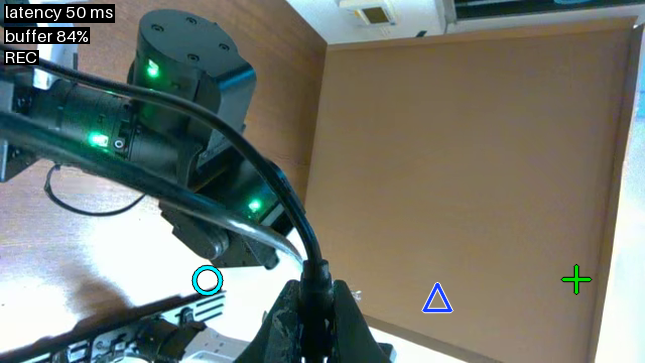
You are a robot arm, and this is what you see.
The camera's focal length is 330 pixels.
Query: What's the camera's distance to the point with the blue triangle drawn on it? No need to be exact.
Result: 857 mm
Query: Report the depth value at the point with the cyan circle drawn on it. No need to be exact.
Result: 729 mm
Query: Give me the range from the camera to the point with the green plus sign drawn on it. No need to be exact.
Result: 724 mm
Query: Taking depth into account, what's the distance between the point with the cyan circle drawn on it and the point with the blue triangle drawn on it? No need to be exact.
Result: 579 mm
